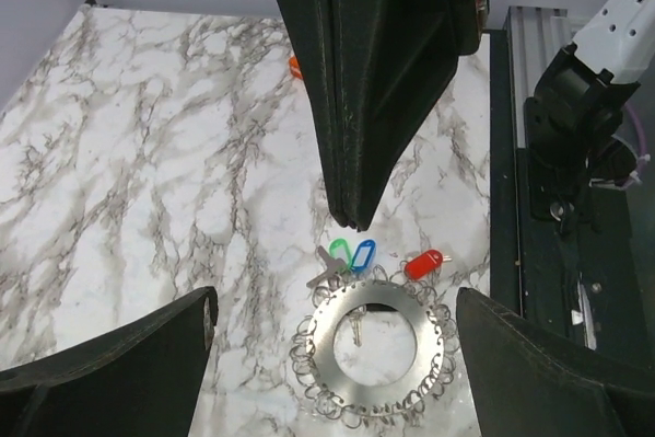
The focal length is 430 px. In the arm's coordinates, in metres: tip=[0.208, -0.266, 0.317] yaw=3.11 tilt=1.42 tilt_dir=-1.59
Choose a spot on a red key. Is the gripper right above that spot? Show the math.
Red key: at (429, 261)
Where the gripper would land: (359, 426)
Error right in the picture ≈ 0.080 m
Error up in the picture ≈ 0.171 m
Picture right, in the arm's axes = (cos(yaw), sin(yaw)) = (cos(3.11), sin(3.11)) = (-1.000, 0.032)
Picture up, in the arm's axes = (-sin(yaw), cos(yaw)) = (-0.032, -1.000)
Move = error right · picture right + error up · picture up = 0.080 · (-1.000, 0.032) + 0.171 · (-0.032, -1.000) = (-0.085, -0.168) m
Target = tip + move = (0.208, -0.266) + (-0.085, -0.168) = (0.123, -0.434) m
Distance to move = √((-0.085)² + (-0.168)²) = 0.188 m
Lined up (within 0.02 m)? 0.188 ≥ 0.02, so no
